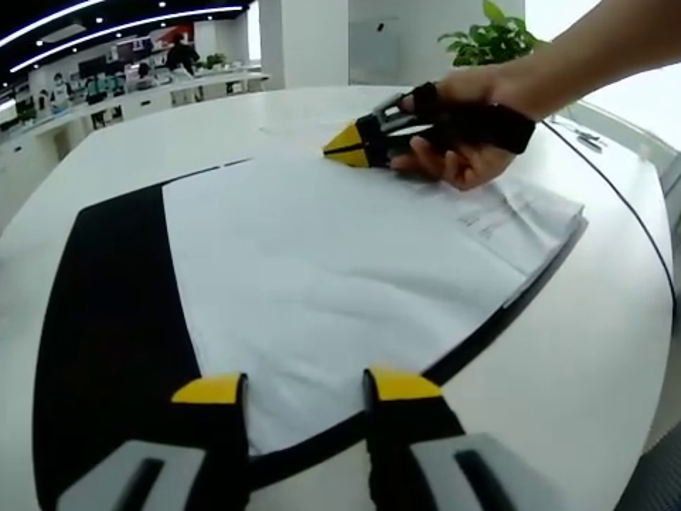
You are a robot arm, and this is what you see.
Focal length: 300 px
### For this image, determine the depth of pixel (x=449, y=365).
It's 13.5 centimeters away.

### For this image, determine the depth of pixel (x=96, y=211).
It's 24.1 centimeters away.

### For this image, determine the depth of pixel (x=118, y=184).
It's 29.8 centimeters away.

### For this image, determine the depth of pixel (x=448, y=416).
It's 7.9 centimeters away.

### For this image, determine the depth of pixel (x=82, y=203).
It's 26.0 centimeters away.

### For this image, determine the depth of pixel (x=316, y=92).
It's 86.9 centimeters away.

